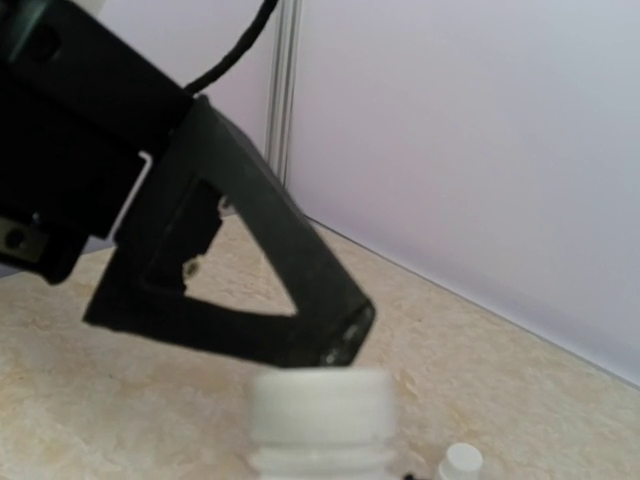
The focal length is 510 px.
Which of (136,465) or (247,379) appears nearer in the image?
(136,465)

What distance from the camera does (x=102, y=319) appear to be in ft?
0.422

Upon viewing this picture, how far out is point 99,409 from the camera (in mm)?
442

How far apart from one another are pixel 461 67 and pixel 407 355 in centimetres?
38.7

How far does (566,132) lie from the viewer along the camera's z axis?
57.9 cm

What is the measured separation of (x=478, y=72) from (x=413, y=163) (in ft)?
0.560

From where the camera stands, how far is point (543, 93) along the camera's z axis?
0.588 metres

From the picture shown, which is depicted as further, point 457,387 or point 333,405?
point 457,387

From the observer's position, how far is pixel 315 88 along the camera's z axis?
0.859m

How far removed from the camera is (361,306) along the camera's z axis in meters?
0.096

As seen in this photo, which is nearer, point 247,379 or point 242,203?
point 242,203

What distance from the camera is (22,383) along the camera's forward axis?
17.89 inches

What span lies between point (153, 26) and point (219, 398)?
52.9 centimetres

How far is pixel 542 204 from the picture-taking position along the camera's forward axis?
626 mm

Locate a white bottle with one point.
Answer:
(320,421)

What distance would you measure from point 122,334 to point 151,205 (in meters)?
0.465

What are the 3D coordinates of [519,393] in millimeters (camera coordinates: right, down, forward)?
(226, 169, 527)

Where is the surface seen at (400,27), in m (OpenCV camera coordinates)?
(0.125, -0.312, 0.709)
